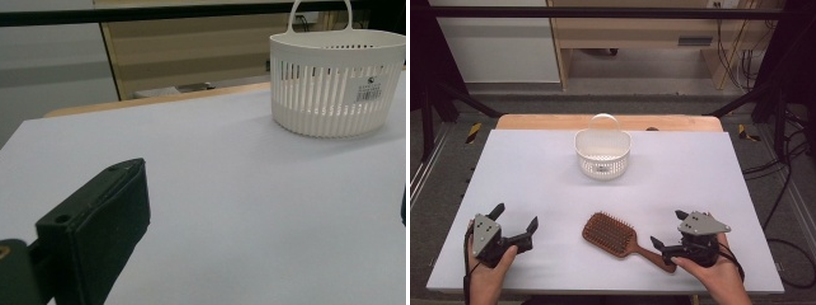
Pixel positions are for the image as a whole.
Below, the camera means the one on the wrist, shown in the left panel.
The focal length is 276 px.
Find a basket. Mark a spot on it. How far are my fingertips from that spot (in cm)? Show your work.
Where the fingertips would meet: at (269, 170), depth ~ 11.4 cm
Basket: at (338, 81), depth ~ 27.9 cm
Ahead = object depth - fingertip depth = 27.9 - 11.4 = 16.5 cm
Right of the fingertips ~ 8.4 cm
Down from the fingertips ~ -7.9 cm
Total distance = sqrt(ahead**2 + right**2 + down**2) = sqrt(16.5**2 + 8.4**2 + (-7.9)**2) = 20.1 cm
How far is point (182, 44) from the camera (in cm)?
136.4
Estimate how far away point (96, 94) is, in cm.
131.1
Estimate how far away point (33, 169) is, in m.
0.28
